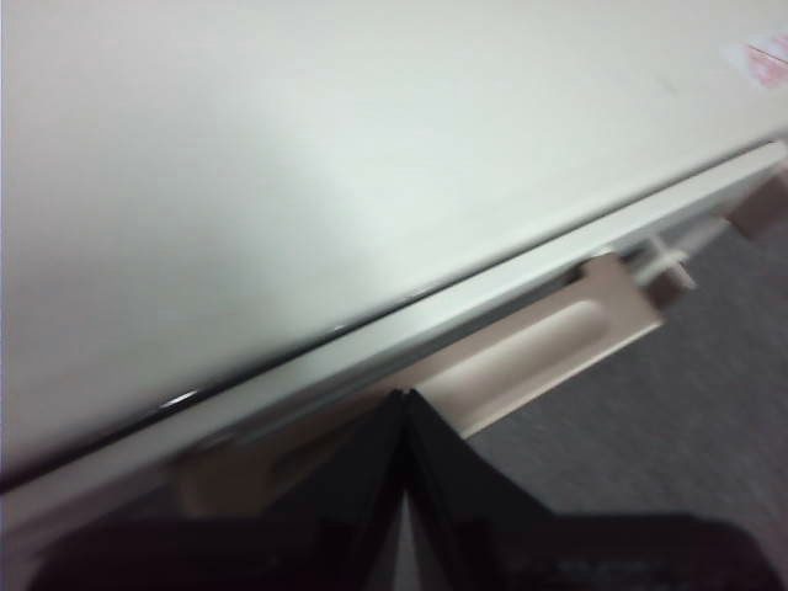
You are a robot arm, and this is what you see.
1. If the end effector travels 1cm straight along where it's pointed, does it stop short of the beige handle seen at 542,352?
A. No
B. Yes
B.
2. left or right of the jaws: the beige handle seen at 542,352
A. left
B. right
B.
